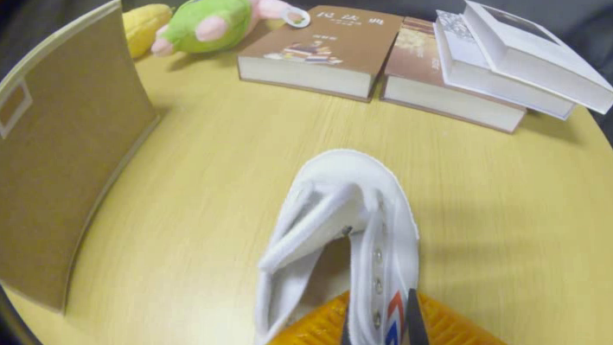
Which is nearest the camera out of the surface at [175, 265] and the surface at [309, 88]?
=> surface at [175, 265]
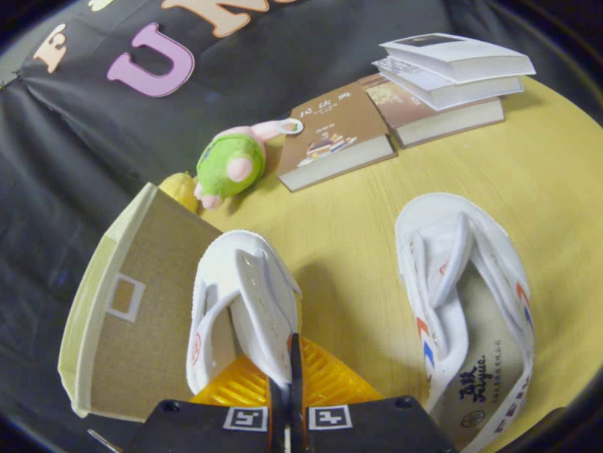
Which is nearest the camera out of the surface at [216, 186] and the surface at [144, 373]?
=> surface at [144, 373]
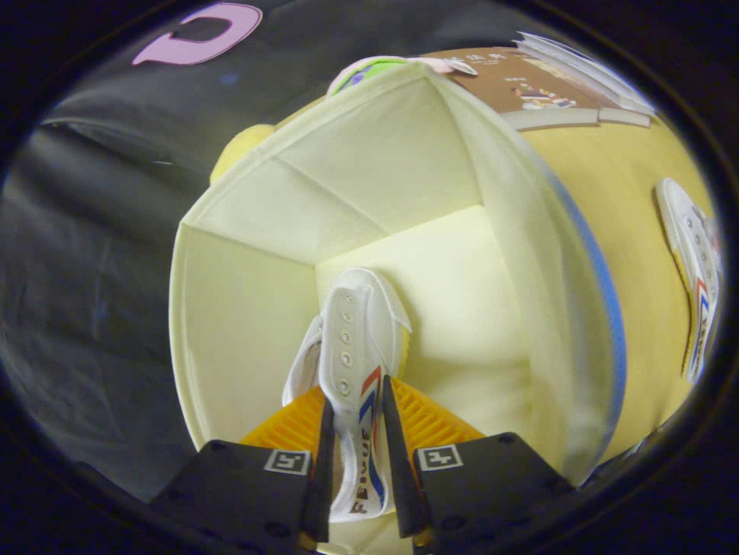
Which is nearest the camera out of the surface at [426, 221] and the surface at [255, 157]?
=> surface at [255, 157]
